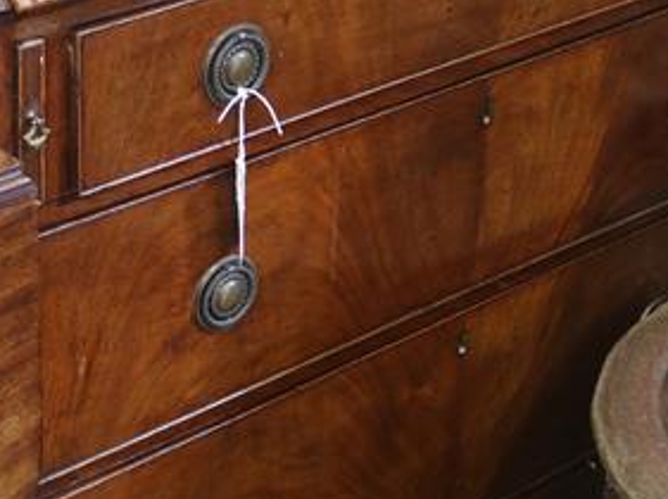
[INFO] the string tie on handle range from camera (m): 2.83
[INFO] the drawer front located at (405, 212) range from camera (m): 3.04
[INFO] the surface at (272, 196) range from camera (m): 2.90
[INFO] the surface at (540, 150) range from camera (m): 3.17
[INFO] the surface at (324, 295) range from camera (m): 3.00
